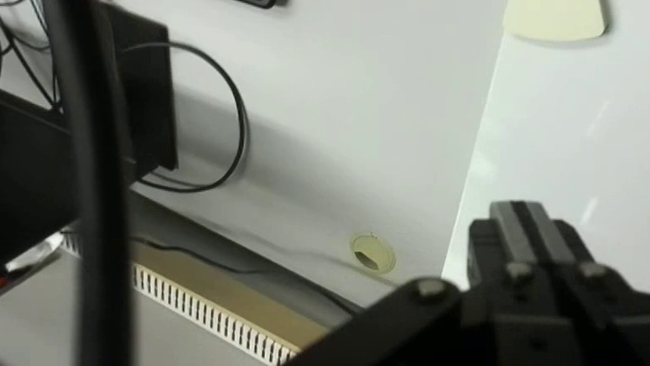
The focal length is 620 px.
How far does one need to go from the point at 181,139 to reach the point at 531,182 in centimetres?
63.4

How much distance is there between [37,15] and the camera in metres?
1.030

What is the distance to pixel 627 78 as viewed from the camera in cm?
43.6

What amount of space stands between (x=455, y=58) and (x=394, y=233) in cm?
28.1

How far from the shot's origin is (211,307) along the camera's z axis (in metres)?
0.960

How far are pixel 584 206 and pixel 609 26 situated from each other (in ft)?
0.516

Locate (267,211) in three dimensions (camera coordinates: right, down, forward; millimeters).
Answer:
(-87, 45, 981)

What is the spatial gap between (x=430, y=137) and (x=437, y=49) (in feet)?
0.369

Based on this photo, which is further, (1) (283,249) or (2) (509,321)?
(1) (283,249)

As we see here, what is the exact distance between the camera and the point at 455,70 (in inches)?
26.51

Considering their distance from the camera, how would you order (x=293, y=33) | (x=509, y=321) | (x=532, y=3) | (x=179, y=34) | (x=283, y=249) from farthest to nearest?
1. (x=283, y=249)
2. (x=179, y=34)
3. (x=293, y=33)
4. (x=532, y=3)
5. (x=509, y=321)

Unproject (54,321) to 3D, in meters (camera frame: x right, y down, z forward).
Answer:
(-0.389, 0.202, 0.959)

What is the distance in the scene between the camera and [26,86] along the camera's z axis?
114.5 cm

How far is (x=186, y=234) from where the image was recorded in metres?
1.143

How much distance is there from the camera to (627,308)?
11.0cm

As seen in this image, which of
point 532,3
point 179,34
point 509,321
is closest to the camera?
point 509,321

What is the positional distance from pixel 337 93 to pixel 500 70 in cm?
31.6

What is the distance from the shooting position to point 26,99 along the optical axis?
116.4cm

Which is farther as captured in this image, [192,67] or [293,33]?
[192,67]

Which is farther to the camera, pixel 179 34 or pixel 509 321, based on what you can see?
pixel 179 34

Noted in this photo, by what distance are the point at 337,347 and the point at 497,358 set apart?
0.026 m

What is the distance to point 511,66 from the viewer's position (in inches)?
19.24

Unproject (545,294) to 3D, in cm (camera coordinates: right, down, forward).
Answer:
(4.4, 2.2, 11.8)
